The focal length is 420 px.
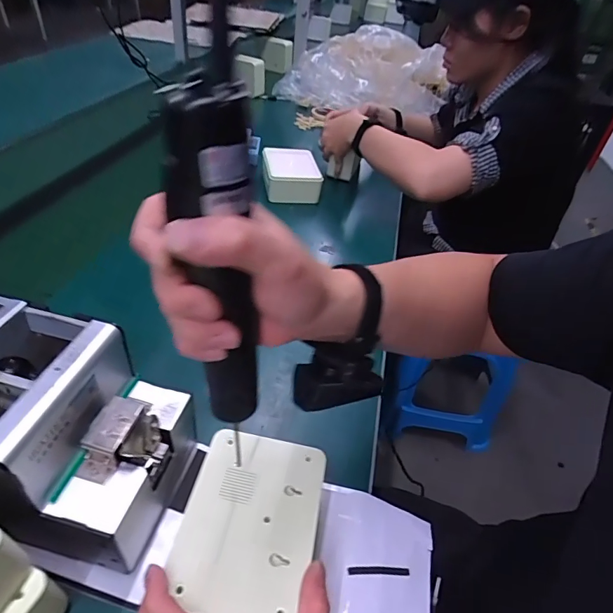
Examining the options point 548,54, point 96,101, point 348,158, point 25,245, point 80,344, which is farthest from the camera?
point 96,101

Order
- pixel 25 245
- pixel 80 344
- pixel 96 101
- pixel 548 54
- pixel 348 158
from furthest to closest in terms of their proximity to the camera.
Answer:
pixel 96 101
pixel 348 158
pixel 548 54
pixel 25 245
pixel 80 344

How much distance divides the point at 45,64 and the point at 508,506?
189.4 centimetres

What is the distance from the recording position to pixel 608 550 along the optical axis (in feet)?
1.196

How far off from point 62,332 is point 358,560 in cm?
31.6

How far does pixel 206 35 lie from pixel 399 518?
2.347m

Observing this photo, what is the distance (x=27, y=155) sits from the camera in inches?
49.13

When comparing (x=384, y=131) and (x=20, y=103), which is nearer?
(x=384, y=131)

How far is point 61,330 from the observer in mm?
349

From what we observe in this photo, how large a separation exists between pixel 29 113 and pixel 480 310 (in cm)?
143.0

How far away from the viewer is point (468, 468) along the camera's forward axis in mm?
1299

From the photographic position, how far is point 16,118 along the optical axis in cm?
125.1

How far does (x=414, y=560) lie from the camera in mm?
374

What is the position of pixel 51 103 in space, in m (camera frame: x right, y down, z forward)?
(-0.751, -0.598, 1.238)

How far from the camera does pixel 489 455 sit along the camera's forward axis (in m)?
1.297

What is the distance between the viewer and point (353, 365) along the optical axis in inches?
11.45

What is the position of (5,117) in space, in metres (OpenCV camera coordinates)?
(-0.887, -0.558, 1.241)

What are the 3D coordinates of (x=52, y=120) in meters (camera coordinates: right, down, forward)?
(-0.757, -0.554, 1.255)

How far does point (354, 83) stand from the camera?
3.929ft

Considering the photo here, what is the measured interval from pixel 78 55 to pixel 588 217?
2.559 metres

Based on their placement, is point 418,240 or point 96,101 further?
point 96,101

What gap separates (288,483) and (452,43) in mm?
777

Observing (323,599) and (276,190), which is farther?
(276,190)
